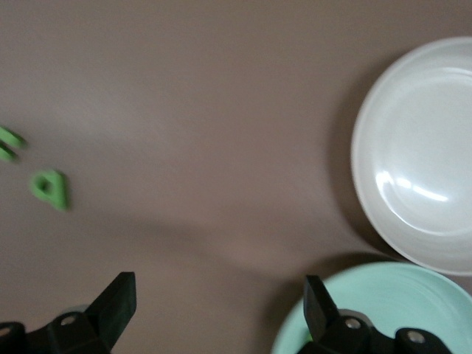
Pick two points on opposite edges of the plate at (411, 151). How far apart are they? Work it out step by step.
True span ≈ 17.3 cm
Edges: (411, 51), (411, 259)
Span in pixels = 259 - 51 = 208 px
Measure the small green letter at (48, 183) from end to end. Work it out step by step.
True span ≈ 2.9 cm
Edges: (47, 170), (50, 203)
Span in pixels = sqrt((50 - 47)^2 + (203 - 170)^2) = 33 px
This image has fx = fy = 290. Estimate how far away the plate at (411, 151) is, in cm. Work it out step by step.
Depth = focal length * true span / span in pixels = 290 * 17.3 / 208 = 24.1 cm
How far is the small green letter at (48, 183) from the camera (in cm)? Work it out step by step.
Depth = focal length * true span / span in pixels = 290 * 2.9 / 33 = 25.5 cm
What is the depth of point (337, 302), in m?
0.255
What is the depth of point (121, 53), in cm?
24.7
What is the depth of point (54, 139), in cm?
24.7
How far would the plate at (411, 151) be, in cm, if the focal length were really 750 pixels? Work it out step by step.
Depth = focal length * true span / span in pixels = 750 * 17.3 / 208 = 62.4 cm
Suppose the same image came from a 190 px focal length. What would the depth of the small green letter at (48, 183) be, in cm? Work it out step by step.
Depth = focal length * true span / span in pixels = 190 * 2.9 / 33 = 16.7 cm
